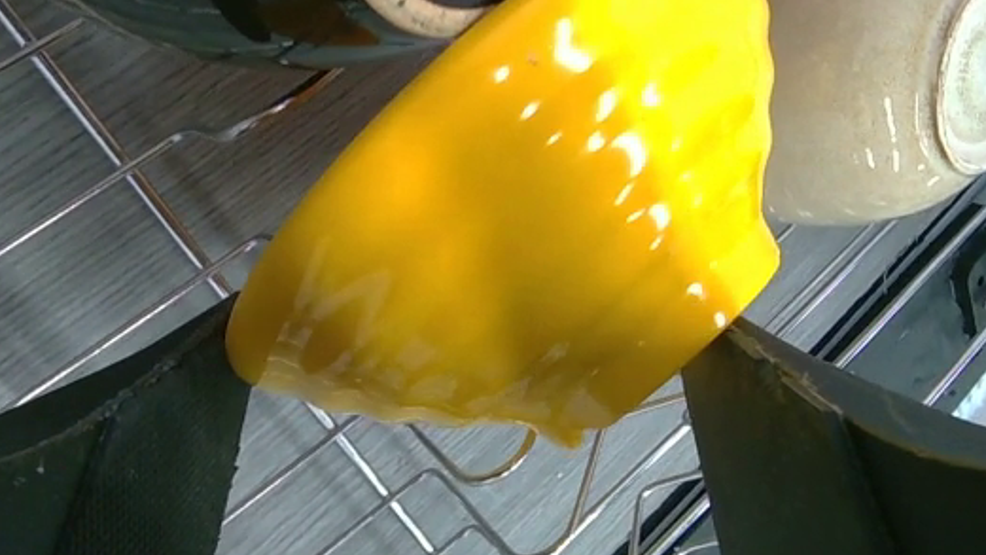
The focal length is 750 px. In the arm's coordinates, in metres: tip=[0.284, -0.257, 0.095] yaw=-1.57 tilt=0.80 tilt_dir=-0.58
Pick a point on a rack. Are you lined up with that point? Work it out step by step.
Rack: at (373, 538)
Spot straight below the gripper: (475, 307)
Gap right in the picture ≈ 0.008 m (measured parallel to the ground, though from here the point appears left of the landing spot)
Gap up in the picture ≈ -0.112 m
Picture right, in the arm's axes = (cos(yaw), sin(yaw)) = (cos(-1.57), sin(-1.57)) = (0.001, -1.000)
Picture up, in the arm's axes = (-sin(yaw), cos(yaw)) = (1.000, 0.001)
Move = gap right * picture right + gap up * picture up = 0.008 * (0.001, -1.000) + (-0.112) * (1.000, 0.001) = (-0.112, -0.008) m
Target = tip + move = (0.284, -0.257) + (-0.112, -0.008) = (0.172, -0.265) m
Length of the move = sqrt((-0.112)^2 + (-0.008)^2) = 0.112 m
Lined up (within 0.02 m)? 0.112 >= 0.02, so no
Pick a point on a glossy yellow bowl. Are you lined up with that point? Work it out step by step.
Glossy yellow bowl: at (538, 232)
Spot straight below the gripper: (475, 307)
Gap right in the picture ≈ -0.017 m (measured parallel to the ground, though from here the point appears right of the landing spot)
Gap up in the picture ≈ 0.029 m
Picture right, in the arm's axes = (cos(yaw), sin(yaw)) = (cos(-1.57), sin(-1.57)) = (0.001, -1.000)
Picture up, in the arm's axes = (-sin(yaw), cos(yaw)) = (1.000, 0.001)
Move = gap right * picture right + gap up * picture up = -0.017 * (0.001, -1.000) + 0.029 * (1.000, 0.001) = (0.029, 0.017) m
Target = tip + move = (0.284, -0.257) + (0.029, 0.017) = (0.313, -0.240) m
Length of the move = sqrt(0.029^2 + 0.017^2) = 0.034 m
Lined up (within 0.02 m)? 0.034 >= 0.02, so no
